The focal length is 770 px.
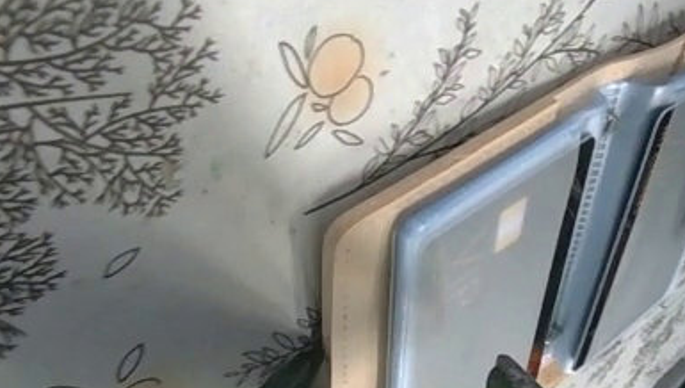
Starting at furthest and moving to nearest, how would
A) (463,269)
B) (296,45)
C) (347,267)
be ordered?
(463,269) → (347,267) → (296,45)

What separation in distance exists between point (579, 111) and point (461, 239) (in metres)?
0.042

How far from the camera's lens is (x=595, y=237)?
18.8 cm

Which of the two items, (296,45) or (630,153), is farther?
(630,153)

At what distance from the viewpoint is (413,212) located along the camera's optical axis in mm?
135

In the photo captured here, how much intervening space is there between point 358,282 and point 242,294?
0.072ft

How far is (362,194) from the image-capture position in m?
0.134

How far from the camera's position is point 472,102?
0.141 meters

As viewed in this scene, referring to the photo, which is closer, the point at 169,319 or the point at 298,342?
the point at 169,319

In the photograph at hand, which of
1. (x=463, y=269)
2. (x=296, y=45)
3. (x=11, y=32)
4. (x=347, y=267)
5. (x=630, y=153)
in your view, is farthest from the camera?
(x=630, y=153)

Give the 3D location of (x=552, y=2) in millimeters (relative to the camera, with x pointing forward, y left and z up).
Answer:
(141, -39, 35)

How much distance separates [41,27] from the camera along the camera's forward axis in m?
0.084

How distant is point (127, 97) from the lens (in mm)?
95

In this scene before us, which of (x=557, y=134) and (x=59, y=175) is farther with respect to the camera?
(x=557, y=134)

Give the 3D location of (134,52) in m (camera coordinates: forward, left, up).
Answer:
(0.093, 0.024, 0.016)

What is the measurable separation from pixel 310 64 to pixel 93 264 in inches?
1.58

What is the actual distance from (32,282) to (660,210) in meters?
0.161

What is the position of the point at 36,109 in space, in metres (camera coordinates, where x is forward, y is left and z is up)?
(0.088, 0.033, 0.009)

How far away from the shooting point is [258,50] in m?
0.104

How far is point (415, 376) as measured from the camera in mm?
161

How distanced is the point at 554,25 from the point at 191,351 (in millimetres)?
89

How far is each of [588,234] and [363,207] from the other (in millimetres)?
78

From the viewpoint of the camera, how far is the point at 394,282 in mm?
141
